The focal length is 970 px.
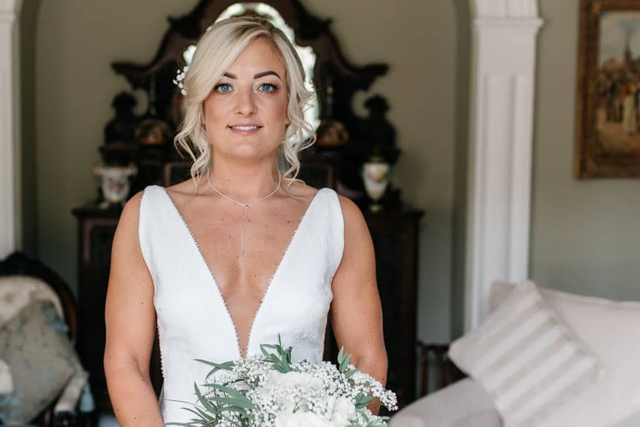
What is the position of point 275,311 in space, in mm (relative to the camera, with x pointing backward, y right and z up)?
(-1782, -82, -181)

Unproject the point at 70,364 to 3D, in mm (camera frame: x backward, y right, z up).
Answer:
(-3914, -1024, -620)

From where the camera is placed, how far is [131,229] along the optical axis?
1.82m

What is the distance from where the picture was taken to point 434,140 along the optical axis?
5239 millimetres

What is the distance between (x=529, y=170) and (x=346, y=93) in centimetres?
107

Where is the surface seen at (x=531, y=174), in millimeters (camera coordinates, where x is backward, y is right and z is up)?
(-4640, 985, 181)

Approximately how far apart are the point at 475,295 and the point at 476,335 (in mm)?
685

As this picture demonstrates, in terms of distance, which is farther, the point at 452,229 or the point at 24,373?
the point at 452,229

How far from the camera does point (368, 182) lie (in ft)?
15.8

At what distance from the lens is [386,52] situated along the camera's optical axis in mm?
5191

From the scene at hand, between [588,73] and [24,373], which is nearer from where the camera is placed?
[24,373]

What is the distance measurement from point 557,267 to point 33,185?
2650 millimetres

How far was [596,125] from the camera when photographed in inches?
181

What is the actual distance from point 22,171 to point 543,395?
2636mm

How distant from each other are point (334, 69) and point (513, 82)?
98 centimetres

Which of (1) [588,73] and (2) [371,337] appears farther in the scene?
(1) [588,73]

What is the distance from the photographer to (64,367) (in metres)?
3.89

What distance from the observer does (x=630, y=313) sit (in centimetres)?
382

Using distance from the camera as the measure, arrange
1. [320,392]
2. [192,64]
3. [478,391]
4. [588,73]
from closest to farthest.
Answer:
[320,392], [192,64], [478,391], [588,73]

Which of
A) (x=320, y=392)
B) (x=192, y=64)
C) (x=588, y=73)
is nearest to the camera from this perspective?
(x=320, y=392)

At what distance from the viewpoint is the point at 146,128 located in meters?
4.95

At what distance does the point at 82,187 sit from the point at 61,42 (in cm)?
77

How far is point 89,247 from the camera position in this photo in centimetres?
453
